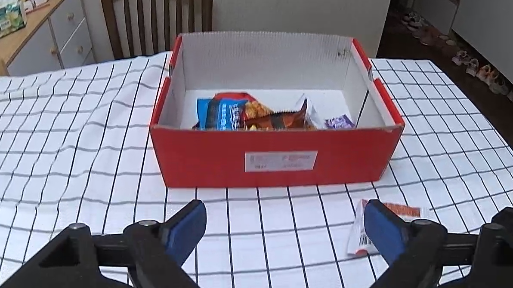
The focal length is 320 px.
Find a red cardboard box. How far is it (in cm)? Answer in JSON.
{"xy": [276, 158], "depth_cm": 35.6}
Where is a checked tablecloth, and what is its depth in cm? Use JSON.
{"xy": [53, 143], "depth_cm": 40.9}
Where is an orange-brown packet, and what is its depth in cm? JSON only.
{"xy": [279, 119], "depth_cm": 39.2}
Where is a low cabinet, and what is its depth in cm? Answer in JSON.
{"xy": [44, 27], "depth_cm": 70.6}
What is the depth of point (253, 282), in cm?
30.8
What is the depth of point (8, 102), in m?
0.46
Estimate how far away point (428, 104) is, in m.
0.57
